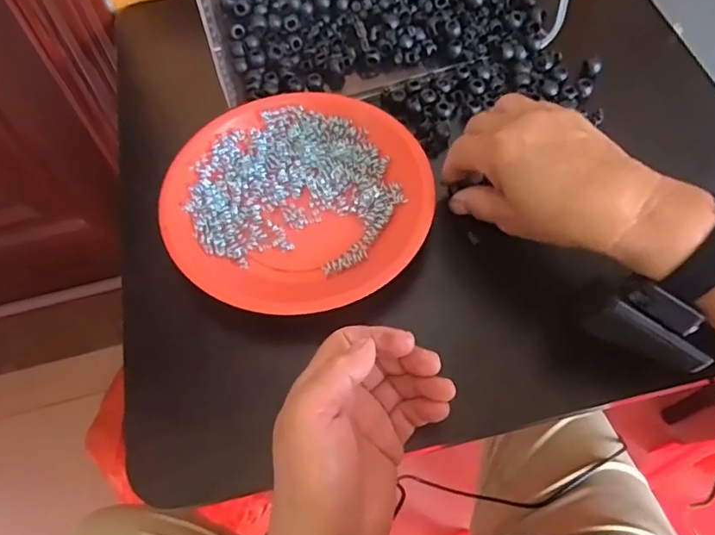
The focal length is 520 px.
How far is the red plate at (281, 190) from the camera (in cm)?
39.2
